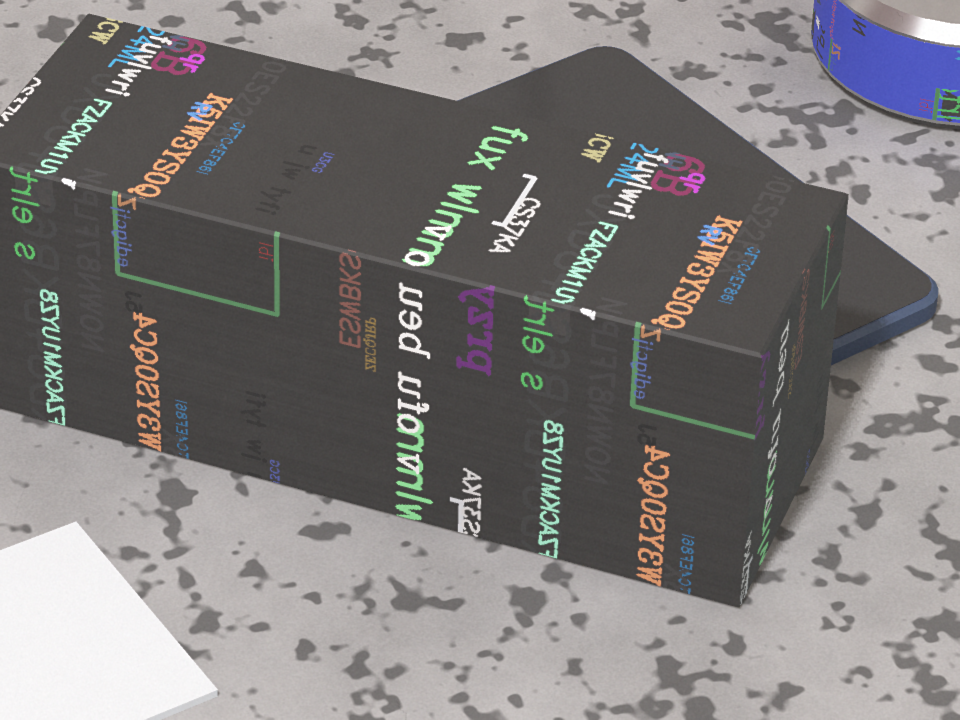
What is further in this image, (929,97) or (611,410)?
(929,97)

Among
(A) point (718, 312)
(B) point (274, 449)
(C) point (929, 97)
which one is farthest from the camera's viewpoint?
(C) point (929, 97)

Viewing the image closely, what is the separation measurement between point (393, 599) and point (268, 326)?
72mm

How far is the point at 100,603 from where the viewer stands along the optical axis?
0.901 meters

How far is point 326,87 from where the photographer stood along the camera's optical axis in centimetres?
94.1

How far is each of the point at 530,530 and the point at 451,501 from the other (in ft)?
0.069

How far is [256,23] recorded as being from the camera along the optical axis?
3.625 feet

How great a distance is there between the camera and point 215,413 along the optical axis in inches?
36.75

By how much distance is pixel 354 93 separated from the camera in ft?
3.080

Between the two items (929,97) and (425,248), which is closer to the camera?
(425,248)

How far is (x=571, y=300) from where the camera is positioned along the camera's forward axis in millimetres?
874

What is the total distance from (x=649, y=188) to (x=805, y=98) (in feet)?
0.597

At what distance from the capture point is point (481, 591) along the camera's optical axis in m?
0.911

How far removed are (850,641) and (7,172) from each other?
0.763 feet

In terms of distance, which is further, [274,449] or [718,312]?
[274,449]

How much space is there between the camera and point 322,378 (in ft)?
2.997

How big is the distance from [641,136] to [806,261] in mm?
169

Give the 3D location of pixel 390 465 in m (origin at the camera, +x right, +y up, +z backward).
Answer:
(-0.022, -0.026, -0.922)

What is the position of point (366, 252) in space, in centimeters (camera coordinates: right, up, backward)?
(-2.7, 2.5, -88.7)

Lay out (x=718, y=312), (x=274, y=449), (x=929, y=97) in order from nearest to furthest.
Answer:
(x=718, y=312), (x=274, y=449), (x=929, y=97)

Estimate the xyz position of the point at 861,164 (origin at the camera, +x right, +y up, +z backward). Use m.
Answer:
(0.107, 0.055, -1.056)

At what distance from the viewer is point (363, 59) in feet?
3.580

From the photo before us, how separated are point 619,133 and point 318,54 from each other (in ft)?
0.325
